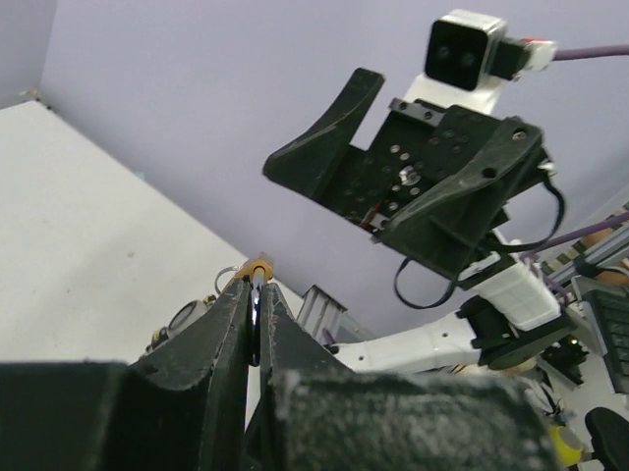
**Question:** Could you figure out which of the point at (213, 401) and the point at (135, 162) is farther away?
**Answer:** point at (135, 162)

**Question:** Along the viewing direction, how far away is the point at (549, 46)? Answer in centimeters.
**Answer:** 28.5

**Question:** Check: the point at (383, 45) nearer than 40 centimeters to camera? Answer yes or no.
**Answer:** No.

**Question:** how far away is the point at (135, 162) from the point at (491, 438)
Answer in centimeters.
**Answer:** 96.2

**Question:** Where along the depth axis is the point at (143, 214), counting from the camera? Answer in centimeters.
**Answer:** 79.1

**Question:** which of the point at (491, 438) and the point at (512, 270) does the camera see from farther away
**Answer:** point at (512, 270)

**Question:** what's the real distance the point at (383, 45) to the point at (213, 401)
Answer in centimeters.
**Answer:** 71.6

